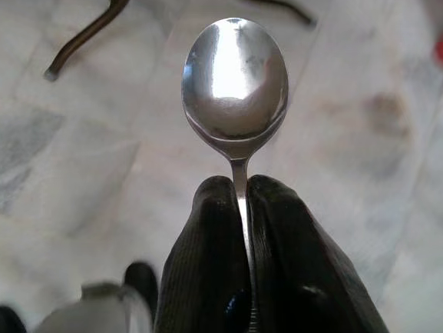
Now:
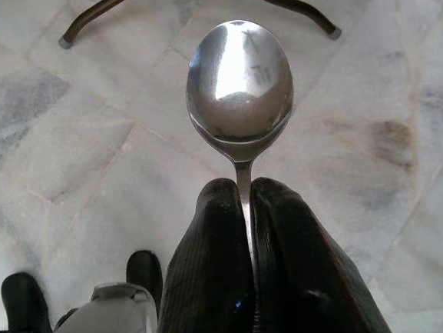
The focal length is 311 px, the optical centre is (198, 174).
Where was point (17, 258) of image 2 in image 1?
[45, 305]
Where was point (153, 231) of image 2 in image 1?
hidden
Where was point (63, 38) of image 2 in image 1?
[48, 71]
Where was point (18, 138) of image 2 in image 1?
[21, 180]
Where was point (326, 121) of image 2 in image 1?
[322, 105]
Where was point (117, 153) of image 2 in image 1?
[128, 175]
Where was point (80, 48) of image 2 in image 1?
[67, 79]
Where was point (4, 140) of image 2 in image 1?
[7, 186]
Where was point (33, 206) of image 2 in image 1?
[52, 247]
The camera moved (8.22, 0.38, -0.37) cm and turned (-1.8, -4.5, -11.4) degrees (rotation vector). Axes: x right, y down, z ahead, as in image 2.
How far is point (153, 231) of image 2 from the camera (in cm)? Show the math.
Same point in image 1: hidden, so can't triangulate
Estimated depth ≈ 64.0 cm
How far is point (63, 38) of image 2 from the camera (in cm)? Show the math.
Same point in image 1: (48, 71)
Lens distortion: small
Corrected for the turn = (48, 71) rotated by (1.8, 4.5, 11.4) degrees = (99, 39)
Shift in x = 99 - 63 = 36 px
Pixels from centre = 99 - 198 = -99 px
Depth = (focal length × move right - pixels from centre × move ahead) / shift = (311 × 8.22 - (-99) × (-0.37)) / 36 = (2556.42 - 36.63) / 36 = 2519.79 / 36 = 70.0 cm
